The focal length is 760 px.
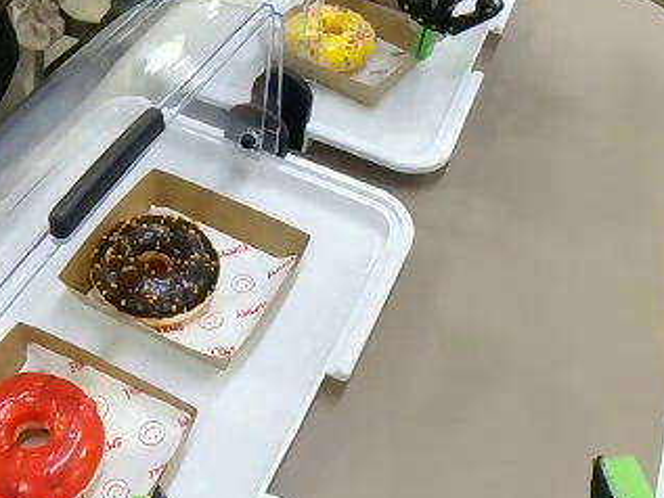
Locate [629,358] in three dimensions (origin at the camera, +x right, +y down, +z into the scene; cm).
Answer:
(24.4, 8.9, 58.6)

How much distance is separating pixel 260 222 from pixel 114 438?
0.663 feet

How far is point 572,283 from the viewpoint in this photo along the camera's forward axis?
0.628 meters

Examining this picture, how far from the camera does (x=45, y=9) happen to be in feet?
5.184

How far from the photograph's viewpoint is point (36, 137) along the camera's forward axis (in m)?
0.393

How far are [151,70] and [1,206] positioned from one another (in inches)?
5.22

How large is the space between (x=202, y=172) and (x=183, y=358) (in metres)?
0.177

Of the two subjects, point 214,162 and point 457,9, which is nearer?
point 214,162

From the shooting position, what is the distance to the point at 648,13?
977mm

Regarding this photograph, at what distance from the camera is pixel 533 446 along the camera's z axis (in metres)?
0.522

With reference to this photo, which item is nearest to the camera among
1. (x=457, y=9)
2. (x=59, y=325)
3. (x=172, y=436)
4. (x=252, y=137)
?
(x=172, y=436)

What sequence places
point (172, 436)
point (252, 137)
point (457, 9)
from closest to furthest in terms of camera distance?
1. point (172, 436)
2. point (252, 137)
3. point (457, 9)

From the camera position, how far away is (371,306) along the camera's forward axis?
547mm

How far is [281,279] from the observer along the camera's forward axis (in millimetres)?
569

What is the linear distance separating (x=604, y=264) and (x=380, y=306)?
0.220 m

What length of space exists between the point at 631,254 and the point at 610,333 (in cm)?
10.1

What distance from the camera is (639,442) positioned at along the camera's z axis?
1.764ft

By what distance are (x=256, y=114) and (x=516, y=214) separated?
0.811ft

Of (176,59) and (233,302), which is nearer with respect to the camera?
(176,59)

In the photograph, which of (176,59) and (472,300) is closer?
(176,59)

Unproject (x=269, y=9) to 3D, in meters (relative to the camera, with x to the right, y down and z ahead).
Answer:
(-0.042, -0.163, 0.498)

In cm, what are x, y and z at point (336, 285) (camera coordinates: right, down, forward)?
(0.3, 2.8, 57.5)

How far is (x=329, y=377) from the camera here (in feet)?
1.751
